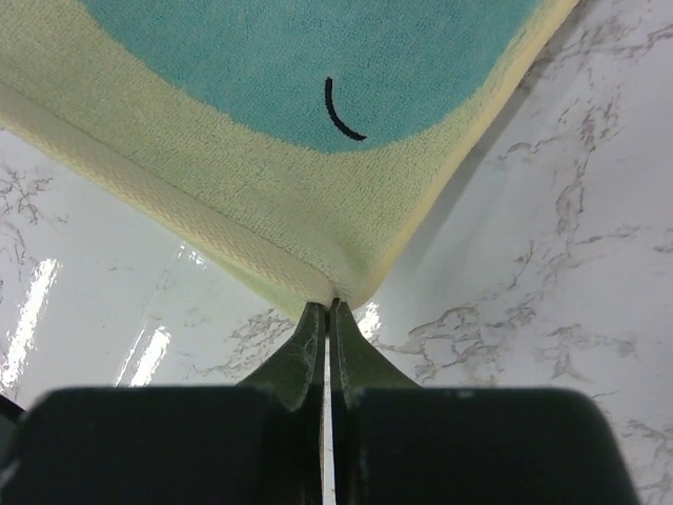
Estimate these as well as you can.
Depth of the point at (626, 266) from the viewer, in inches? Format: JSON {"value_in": 7.1}
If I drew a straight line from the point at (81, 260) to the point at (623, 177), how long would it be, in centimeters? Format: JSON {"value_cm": 27.0}
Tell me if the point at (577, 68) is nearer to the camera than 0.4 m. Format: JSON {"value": true}
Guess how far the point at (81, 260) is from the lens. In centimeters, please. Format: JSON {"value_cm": 22.6}
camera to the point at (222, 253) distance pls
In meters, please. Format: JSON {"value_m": 0.152}
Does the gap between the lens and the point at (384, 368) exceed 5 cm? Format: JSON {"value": true}
